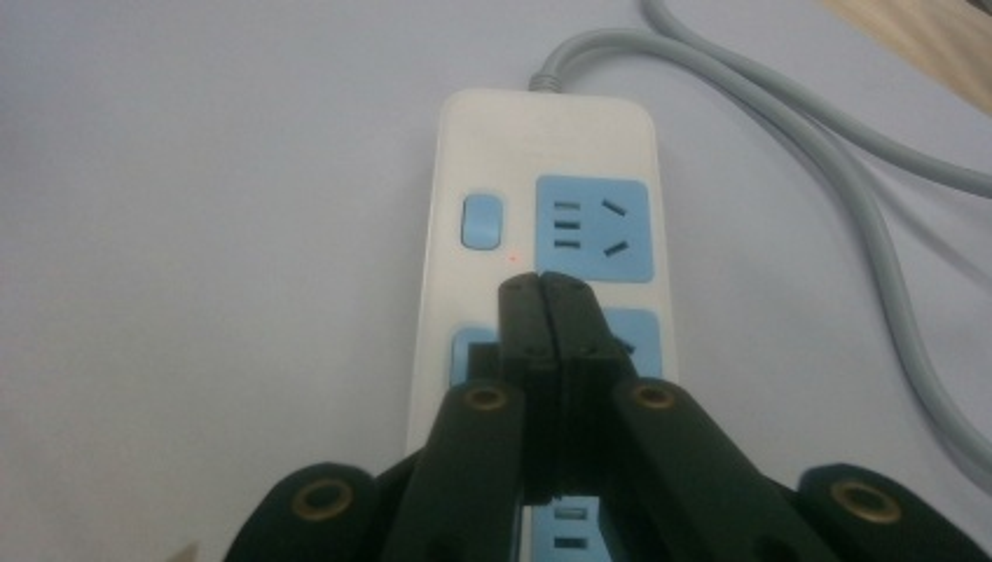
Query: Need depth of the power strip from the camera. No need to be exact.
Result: 0.15m.
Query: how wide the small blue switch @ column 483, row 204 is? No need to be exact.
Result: 0.01m.
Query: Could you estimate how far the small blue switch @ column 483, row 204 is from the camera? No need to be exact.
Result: 0.15m.
